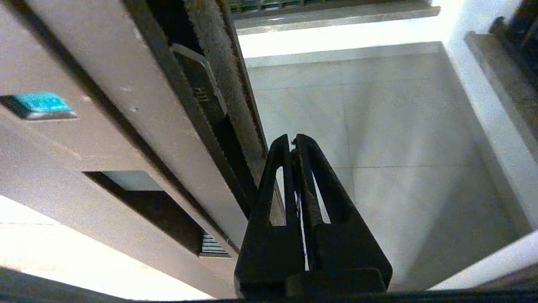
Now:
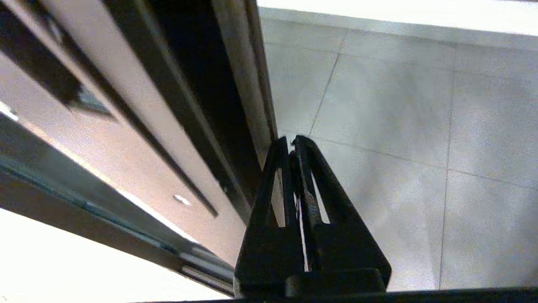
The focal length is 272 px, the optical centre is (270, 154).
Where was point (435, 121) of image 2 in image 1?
[338, 127]
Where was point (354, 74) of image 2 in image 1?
[266, 101]
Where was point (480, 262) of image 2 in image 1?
[390, 238]
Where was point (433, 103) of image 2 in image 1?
[333, 113]
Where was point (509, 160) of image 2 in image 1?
[398, 148]
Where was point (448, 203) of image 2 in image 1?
[358, 195]
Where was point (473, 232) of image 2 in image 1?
[381, 214]
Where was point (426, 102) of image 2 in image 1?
[328, 113]
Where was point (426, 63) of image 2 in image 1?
[323, 80]
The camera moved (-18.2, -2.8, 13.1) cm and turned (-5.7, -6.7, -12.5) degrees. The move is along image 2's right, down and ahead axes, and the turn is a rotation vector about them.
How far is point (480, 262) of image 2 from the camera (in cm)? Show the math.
Same point in image 1: (390, 238)
Lens distortion: small
Without the rotation = (390, 238) rotated by (5.7, 6.7, 12.5) degrees = (406, 241)
Shift in x = 406 − 480 = -74 px
Pixels from centre = 406 − 270 = 136 px
Depth = (focal length × move right − pixels from centre × move ahead) ÷ shift = (272 × (-18.2) − 136 × 13.1) ÷ (-74) = (-4950.4 − 1781.6) ÷ (-74) = -6732 ÷ (-74) = 91.0 cm
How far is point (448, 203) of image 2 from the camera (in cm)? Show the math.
Same point in image 1: (358, 195)
Lens distortion: small
Without the rotation = (358, 195) rotated by (5.7, 6.7, 12.5) degrees = (384, 191)
Shift in x = 384 − 448 = -64 px
Pixels from centre = 384 − 270 = 114 px
Depth = (focal length × move right − pixels from centre × move ahead) ÷ shift = (272 × (-18.2) − 114 × 13.1) ÷ (-64) = (-4950.4 − 1493.4) ÷ (-64) = -6443.8 ÷ (-64) = 100.7 cm
